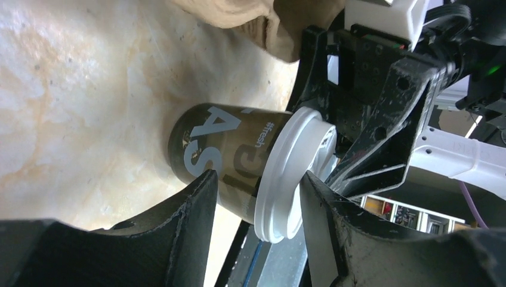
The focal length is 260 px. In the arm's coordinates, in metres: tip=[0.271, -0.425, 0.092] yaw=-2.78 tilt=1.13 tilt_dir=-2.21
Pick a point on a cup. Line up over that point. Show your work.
Cup: at (261, 146)
Spot straight below the gripper: (195, 160)
Error right in the picture ≈ 0.003 m
Error up in the picture ≈ 0.018 m
Picture right, in the arm's axes = (cos(yaw), sin(yaw)) = (cos(-2.78), sin(-2.78)) = (-0.935, -0.354)
Picture up, in the arm's axes = (-sin(yaw), cos(yaw)) = (0.354, -0.935)
Move = error right × picture right + error up × picture up = 0.003 × (-0.935, -0.354) + 0.018 × (0.354, -0.935) = (0.004, -0.018) m
Target = tip + move = (0.271, -0.425) + (0.004, -0.018) = (0.275, -0.443) m
Distance to move = √(0.004² + (-0.018)²) = 0.018 m
Lined up before the move (within 0.02 m)? 0.018 < 0.02, so yes
